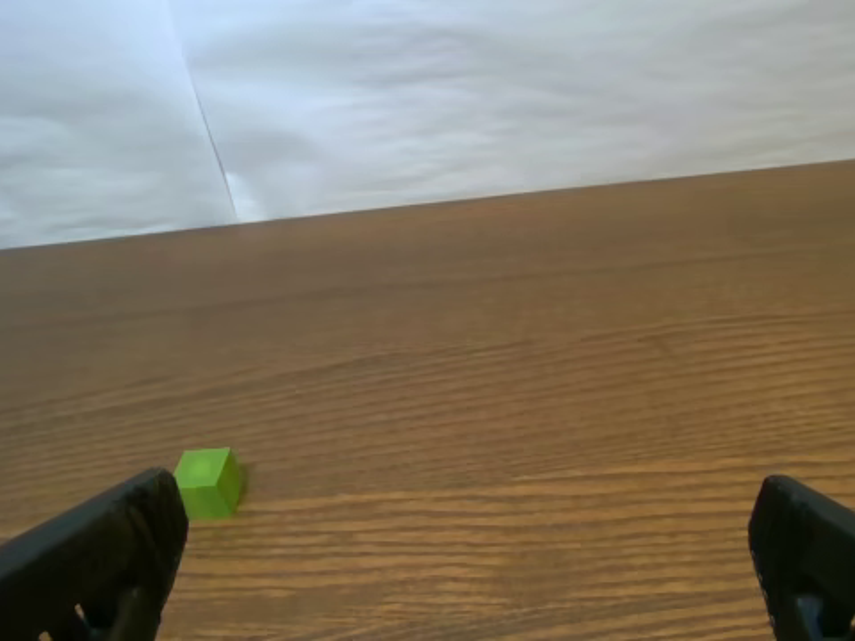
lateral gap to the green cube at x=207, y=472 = 144 mm to the left
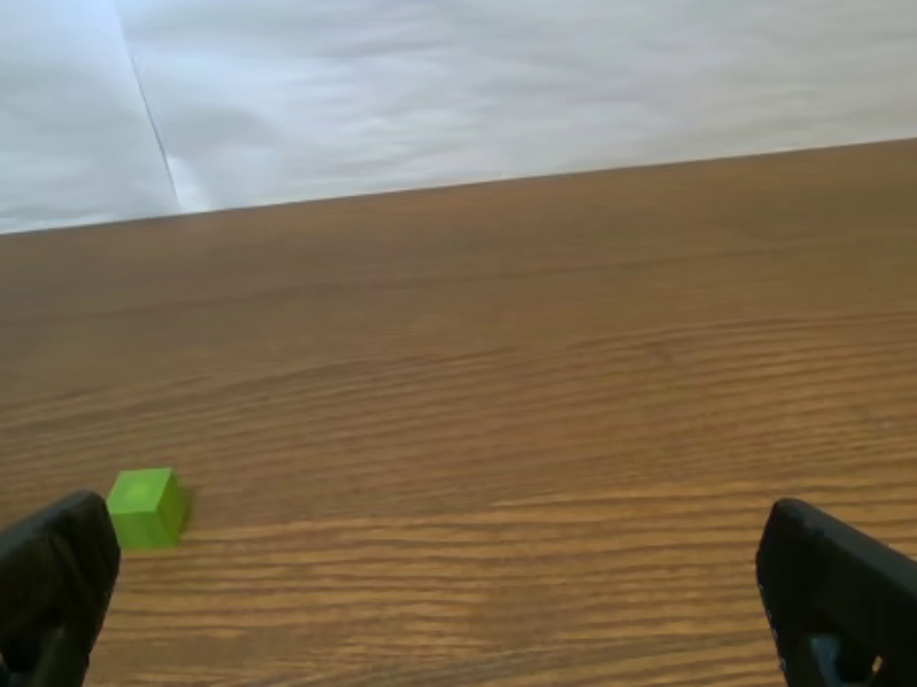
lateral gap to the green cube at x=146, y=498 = 141 mm to the left
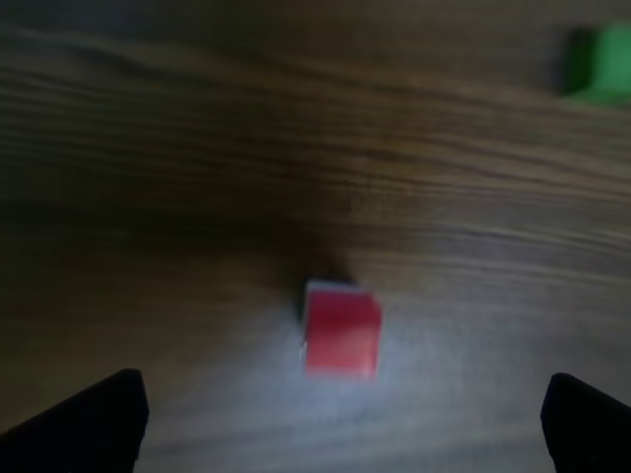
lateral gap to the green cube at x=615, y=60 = 114 mm to the right
